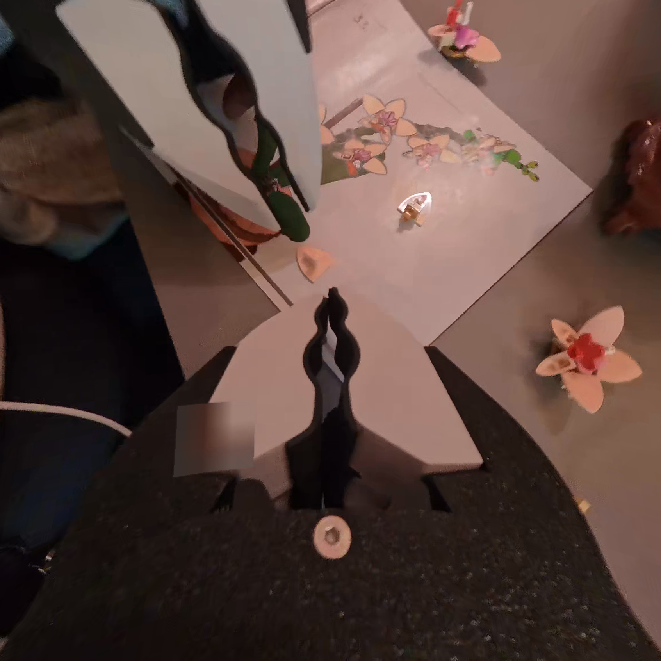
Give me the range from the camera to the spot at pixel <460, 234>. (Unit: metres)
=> 0.167 m.
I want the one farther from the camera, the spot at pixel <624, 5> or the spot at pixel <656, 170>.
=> The spot at pixel <624, 5>.
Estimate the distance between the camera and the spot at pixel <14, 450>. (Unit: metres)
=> 0.183 m.
